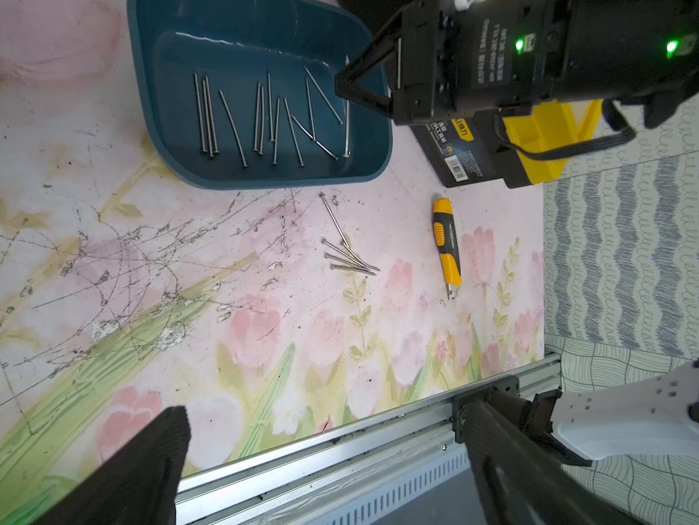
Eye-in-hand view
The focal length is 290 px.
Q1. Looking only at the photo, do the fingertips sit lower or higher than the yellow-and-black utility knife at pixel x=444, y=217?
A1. Lower.

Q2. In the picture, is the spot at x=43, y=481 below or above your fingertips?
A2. Below.

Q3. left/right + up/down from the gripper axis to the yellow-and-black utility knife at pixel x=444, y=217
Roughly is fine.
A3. 182 mm to the right, 68 mm down.

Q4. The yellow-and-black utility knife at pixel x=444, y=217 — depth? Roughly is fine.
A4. 455 mm.

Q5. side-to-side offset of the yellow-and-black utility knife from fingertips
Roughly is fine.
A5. 182 mm to the right.

